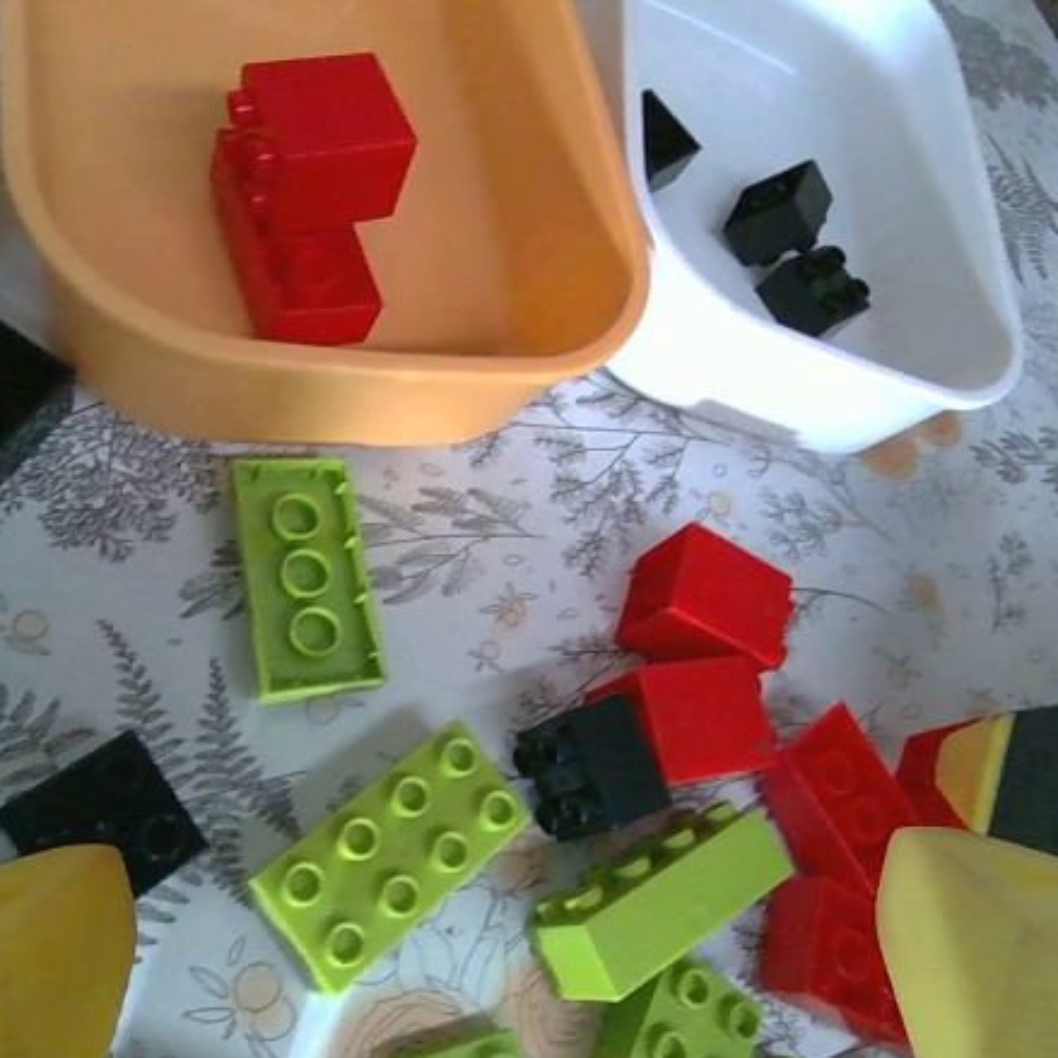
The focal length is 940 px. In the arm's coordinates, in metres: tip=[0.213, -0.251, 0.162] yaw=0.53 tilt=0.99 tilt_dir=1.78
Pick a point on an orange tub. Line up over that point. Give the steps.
Orange tub: pixel (509, 256)
Going straight down, the gripper lands at: (230, 957)
Error right in the picture ~ 0.064 m
Error up in the picture ~ 0.216 m
Picture right, in the arm's axes = (cos(yaw), sin(yaw)) = (cos(0.53), sin(0.53)) = (0.863, 0.506)
Picture up, in the arm's axes = (-sin(yaw), cos(yaw)) = (-0.506, 0.863)
Move = error right * picture right + error up * picture up = 0.064 * (0.863, 0.506) + 0.216 * (-0.506, 0.863) = (-0.054, 0.219) m
New position = tip + move = (0.213, -0.251) + (-0.054, 0.219) = (0.159, -0.032) m
Length of the move = sqrt((-0.054)**2 + 0.219**2) = 0.226 m
Lined up already (within 0.02 m)? 0.226 >= 0.02, so no
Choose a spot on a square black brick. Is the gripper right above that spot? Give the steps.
Square black brick: pixel (112, 798)
Going straight down, the gripper lands at: (230, 957)
Error right in the picture ~ -0.033 m
Error up in the picture ~ 0.030 m
Picture right, in the arm's axes = (cos(yaw), sin(yaw)) = (cos(0.53), sin(0.53)) = (0.863, 0.506)
Picture up, in the arm's axes = (-sin(yaw), cos(yaw)) = (-0.506, 0.863)
Move = error right * picture right + error up * picture up = -0.033 * (0.863, 0.506) + 0.030 * (-0.506, 0.863) = (-0.044, 0.009) m
New position = tip + move = (0.213, -0.251) + (-0.044, 0.009) = (0.169, -0.242) m
Length of the move = sqrt((-0.044)**2 + 0.009**2) = 0.045 m
Lined up (within 0.02 m)? 0.045 >= 0.02, so no
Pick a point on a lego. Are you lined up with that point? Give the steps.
Lego: pixel (360, 883)
Going straight down, the gripper lands at: (230, 957)
Error right in the picture ~ 0.023 m
Error up in the picture ~ 0.016 m
Picture right, in the arm's axes = (cos(yaw), sin(yaw)) = (cos(0.53), sin(0.53)) = (0.863, 0.506)
Picture up, in the arm's axes = (-sin(yaw), cos(yaw)) = (-0.506, 0.863)
Move = error right * picture right + error up * picture up = 0.023 * (0.863, 0.506) + 0.016 * (-0.506, 0.863) = (0.012, 0.025) m
New position = tip + move = (0.213, -0.251) + (0.012, 0.025) = (0.225, -0.226) m
Length of the move = sqrt(0.012**2 + 0.025**2) = 0.028 m
Lined up (within 0.02 m)? 0.028 >= 0.02, so no
